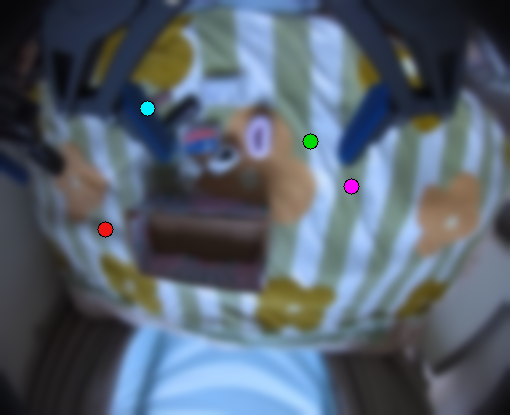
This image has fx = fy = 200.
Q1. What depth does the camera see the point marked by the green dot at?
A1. 27.6cm

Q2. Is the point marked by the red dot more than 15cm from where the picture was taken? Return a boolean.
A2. True

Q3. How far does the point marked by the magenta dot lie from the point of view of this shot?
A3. 29.6cm

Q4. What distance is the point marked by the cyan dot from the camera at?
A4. 7.6cm

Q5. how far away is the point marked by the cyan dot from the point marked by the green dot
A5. 24.7cm

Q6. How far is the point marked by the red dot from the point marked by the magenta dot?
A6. 50.2cm

